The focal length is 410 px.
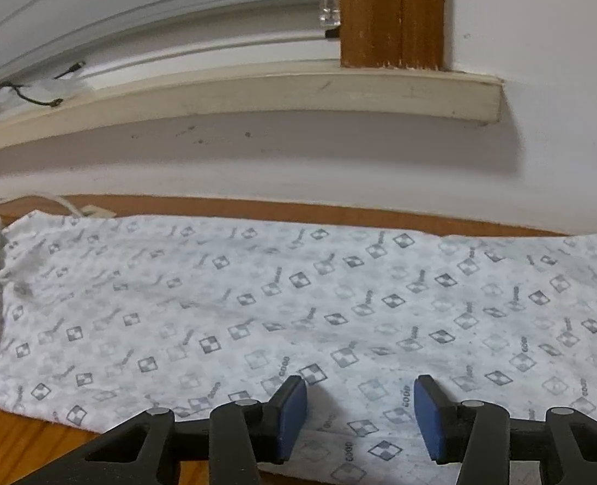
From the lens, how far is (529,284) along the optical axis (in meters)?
0.206

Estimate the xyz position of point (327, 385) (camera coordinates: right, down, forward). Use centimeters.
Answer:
(1.1, 5.9, 16.3)

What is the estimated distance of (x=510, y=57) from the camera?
23.2 cm

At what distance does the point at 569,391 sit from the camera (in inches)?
5.56

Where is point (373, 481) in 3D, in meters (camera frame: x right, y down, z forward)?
(0.024, 0.083, 0.124)

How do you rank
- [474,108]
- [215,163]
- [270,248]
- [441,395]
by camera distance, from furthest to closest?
[215,163]
[270,248]
[474,108]
[441,395]

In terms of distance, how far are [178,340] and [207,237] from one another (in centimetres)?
10.4

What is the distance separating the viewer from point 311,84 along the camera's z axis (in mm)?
261

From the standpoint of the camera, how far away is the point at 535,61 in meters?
0.226

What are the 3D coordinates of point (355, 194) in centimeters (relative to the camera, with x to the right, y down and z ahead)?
(4.5, -3.9, 32.7)

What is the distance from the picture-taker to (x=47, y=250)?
30.2 cm

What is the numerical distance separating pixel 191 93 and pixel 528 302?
273 millimetres

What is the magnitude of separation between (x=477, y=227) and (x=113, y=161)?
360mm

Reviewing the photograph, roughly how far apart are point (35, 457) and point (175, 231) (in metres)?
0.195

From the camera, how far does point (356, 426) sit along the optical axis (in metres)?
0.145

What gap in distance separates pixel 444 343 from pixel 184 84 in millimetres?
259

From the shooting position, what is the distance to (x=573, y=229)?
10.43 inches

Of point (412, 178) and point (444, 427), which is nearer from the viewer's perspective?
point (444, 427)

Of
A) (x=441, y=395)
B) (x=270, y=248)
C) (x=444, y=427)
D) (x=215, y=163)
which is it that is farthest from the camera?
(x=215, y=163)

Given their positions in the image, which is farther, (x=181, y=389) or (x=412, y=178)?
(x=412, y=178)

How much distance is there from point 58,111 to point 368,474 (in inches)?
16.14

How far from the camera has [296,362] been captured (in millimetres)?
176

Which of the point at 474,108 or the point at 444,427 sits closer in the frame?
the point at 444,427
